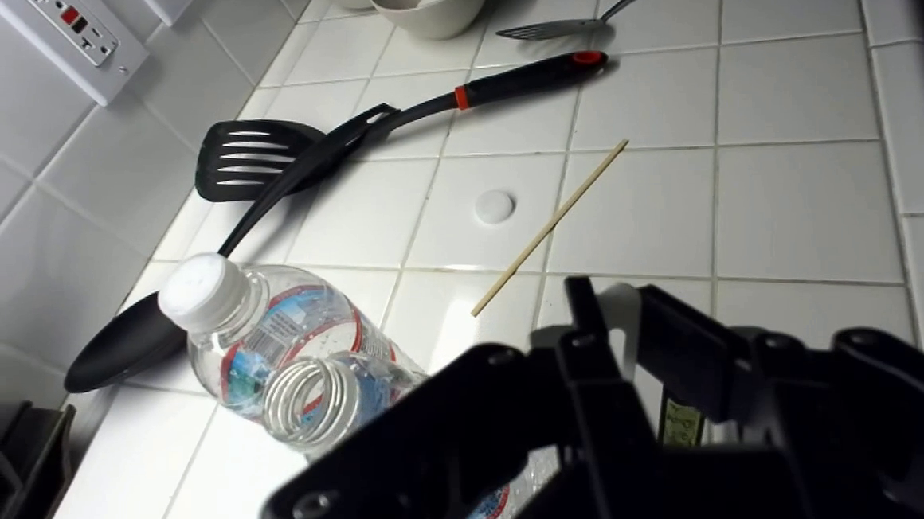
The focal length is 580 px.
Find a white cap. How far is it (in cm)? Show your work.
Position in the image: (203, 290)
Opposite edges: (177, 323), (229, 260)
Span in pixels = √((229 - 177)² + (323 - 260)²) = 82 px
True span ≈ 2.7 cm
Depth = focal length × true span / span in pixels = 580 × 2.7 / 82 = 19.1 cm
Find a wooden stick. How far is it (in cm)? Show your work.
Position in the image: (610, 158)
Opposite edges: (472, 315), (625, 139)
Span in pixels = √((625 - 472)² + (315 - 139)²) = 233 px
True span ≈ 18.0 cm
Depth = focal length × true span / span in pixels = 580 × 18.0 / 233 = 44.8 cm
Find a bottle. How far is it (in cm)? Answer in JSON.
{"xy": [264, 314], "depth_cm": 22.2}
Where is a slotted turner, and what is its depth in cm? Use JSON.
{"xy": [561, 28], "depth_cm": 54.3}
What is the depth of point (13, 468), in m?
0.397
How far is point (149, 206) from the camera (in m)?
0.535
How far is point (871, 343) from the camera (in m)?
0.113
